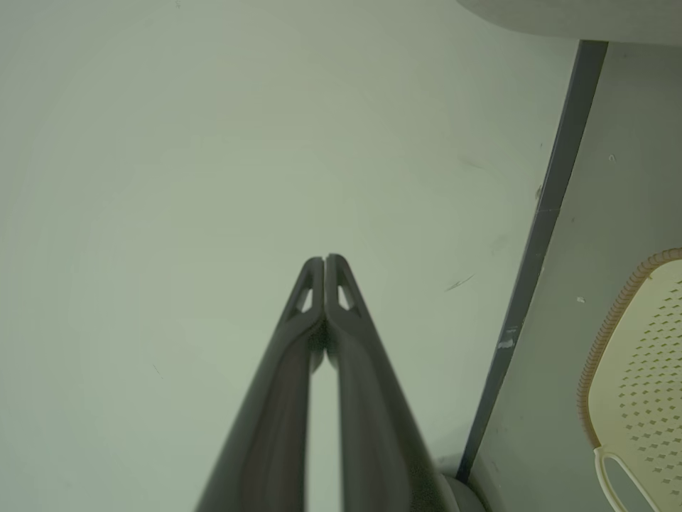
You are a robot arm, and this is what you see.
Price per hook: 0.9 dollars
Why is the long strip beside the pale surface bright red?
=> It isn't red; it's dark grey.
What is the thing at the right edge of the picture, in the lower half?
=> A cream perforated plastic basket
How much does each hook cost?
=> Each hook costs 0.9 dollars.
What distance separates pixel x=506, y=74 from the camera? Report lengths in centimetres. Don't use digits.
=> fifty centimetres
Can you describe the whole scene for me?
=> A closed two-fingered gripper reaches in from the bottom over a plain, pale surface with a few scuff marks. A dark strip runs along the right side of that surface, and beyond it a cream plastic item full of small holes sits on a grey area. Parts of other pale, rounded objects show at the top right and near the bottom.
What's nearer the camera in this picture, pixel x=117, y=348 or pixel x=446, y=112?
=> pixel x=446, y=112
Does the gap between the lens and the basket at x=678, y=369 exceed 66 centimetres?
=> no
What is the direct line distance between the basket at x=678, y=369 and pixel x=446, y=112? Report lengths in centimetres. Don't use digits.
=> forty-two centimetres
